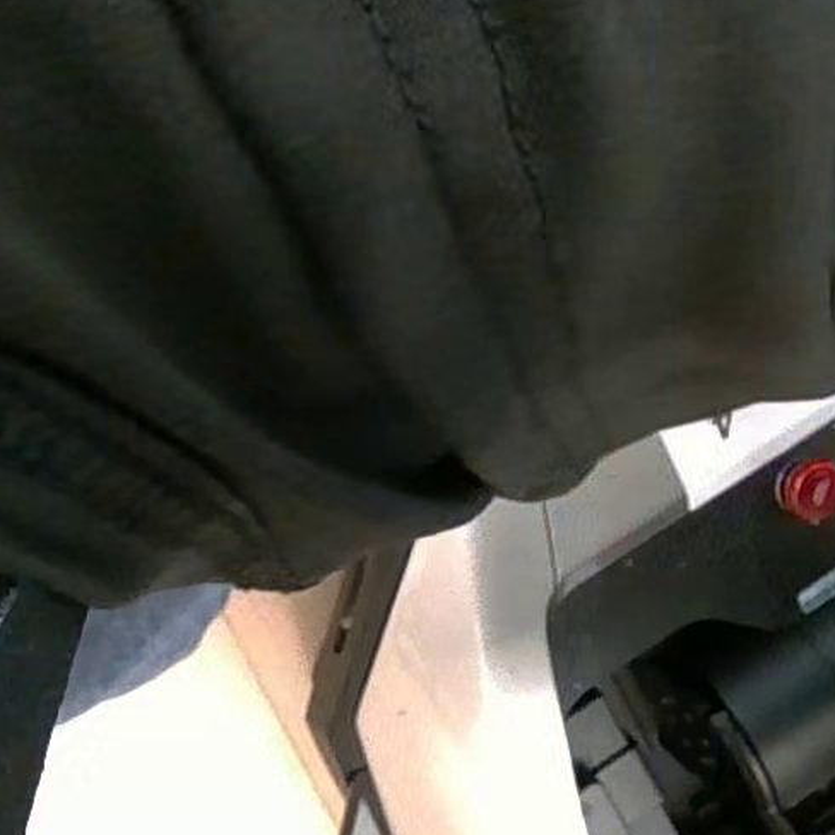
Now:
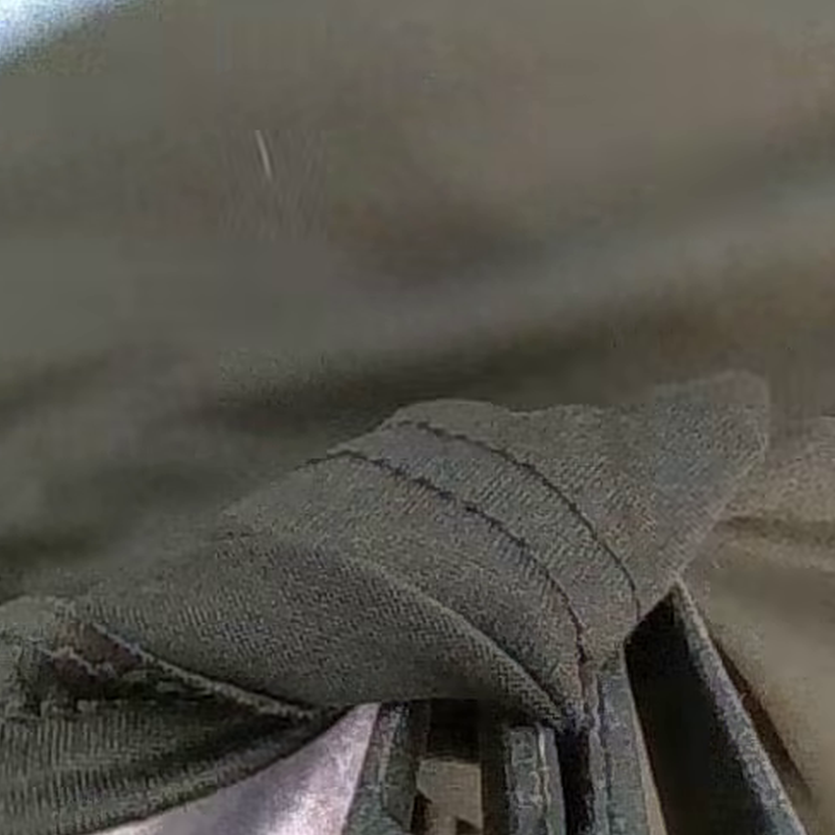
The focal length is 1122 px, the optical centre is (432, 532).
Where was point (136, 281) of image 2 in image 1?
out of view
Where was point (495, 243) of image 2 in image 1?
out of view
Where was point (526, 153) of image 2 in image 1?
out of view
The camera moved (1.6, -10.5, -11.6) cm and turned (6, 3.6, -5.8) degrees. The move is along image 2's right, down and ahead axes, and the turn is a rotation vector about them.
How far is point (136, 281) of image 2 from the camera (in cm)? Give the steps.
In image 1: out of view, so can't triangulate
Estimated depth ≈ 15.1 cm
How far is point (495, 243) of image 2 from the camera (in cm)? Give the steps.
In image 1: out of view, so can't triangulate
Estimated depth ≈ 16.4 cm
